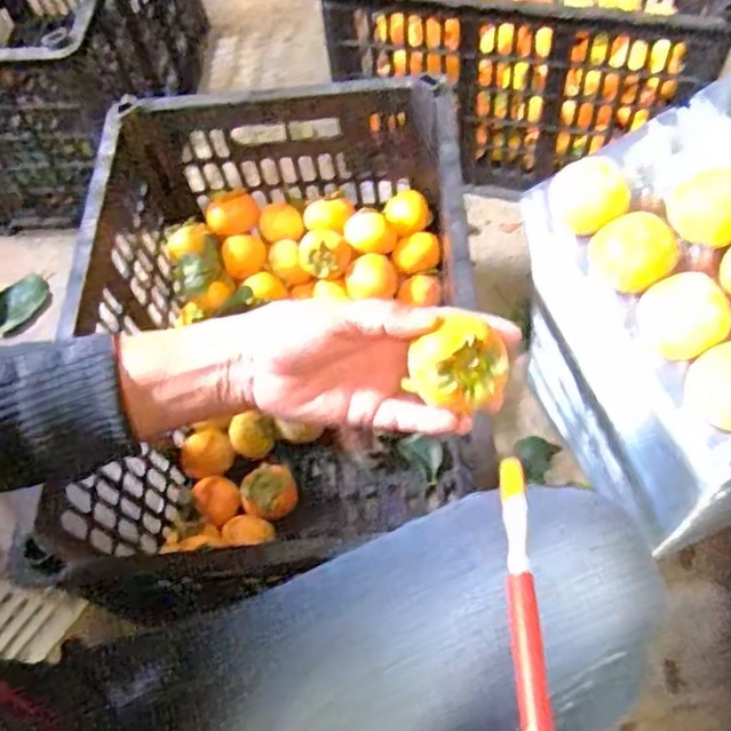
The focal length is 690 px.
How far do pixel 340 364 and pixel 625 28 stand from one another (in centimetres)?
57.6

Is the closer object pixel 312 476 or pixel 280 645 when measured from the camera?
pixel 280 645

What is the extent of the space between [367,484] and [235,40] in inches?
33.43

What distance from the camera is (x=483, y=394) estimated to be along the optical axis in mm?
377

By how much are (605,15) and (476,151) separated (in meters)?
0.26

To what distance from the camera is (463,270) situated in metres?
0.60

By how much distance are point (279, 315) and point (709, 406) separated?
0.890 feet

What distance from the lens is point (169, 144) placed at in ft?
2.43

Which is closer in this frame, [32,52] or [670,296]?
[670,296]

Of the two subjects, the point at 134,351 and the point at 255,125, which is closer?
the point at 134,351

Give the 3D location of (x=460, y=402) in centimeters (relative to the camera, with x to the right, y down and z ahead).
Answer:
(5.4, 2.1, 37.8)

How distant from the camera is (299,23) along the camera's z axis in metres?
1.23

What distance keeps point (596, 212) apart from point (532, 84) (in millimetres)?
437

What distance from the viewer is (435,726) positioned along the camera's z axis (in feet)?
1.13

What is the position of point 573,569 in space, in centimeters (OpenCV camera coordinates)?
(10.9, 10.6, 34.6)

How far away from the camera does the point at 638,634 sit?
0.35 metres

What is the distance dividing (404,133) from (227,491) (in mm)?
513

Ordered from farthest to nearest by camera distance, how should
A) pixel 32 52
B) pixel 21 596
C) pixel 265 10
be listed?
pixel 265 10
pixel 32 52
pixel 21 596

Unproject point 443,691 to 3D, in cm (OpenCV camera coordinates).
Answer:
(4.1, 16.7, 34.4)

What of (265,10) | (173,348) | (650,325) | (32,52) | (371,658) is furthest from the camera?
(265,10)

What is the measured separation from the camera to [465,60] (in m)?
0.84

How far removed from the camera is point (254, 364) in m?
0.40

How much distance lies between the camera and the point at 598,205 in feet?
1.58
